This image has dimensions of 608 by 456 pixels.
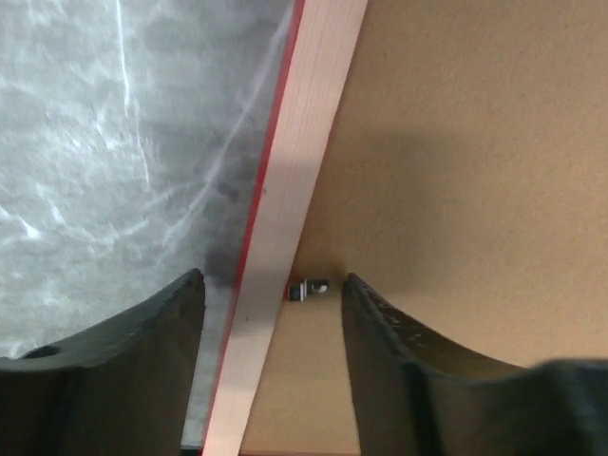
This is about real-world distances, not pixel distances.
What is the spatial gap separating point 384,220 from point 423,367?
8.7 cm

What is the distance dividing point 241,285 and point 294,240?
26mm

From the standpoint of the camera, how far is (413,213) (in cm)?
15.0

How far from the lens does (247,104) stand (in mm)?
129

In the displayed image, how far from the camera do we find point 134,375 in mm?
78

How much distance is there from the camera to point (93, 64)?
117mm

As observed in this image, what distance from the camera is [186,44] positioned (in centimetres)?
11.8

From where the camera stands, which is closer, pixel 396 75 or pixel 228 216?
pixel 396 75

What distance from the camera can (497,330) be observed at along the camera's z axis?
0.590ft

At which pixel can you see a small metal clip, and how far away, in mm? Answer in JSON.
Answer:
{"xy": [307, 288], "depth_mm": 158}

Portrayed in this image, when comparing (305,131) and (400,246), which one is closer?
(305,131)

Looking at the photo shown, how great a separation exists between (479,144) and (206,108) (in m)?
0.09

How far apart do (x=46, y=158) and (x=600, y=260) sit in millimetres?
208

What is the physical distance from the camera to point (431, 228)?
0.15 metres

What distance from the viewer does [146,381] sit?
8.4 cm

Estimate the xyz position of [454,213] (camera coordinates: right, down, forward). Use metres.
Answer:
(0.055, -0.005, 0.151)

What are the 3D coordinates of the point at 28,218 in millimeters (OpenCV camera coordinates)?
(-95, -3, 137)
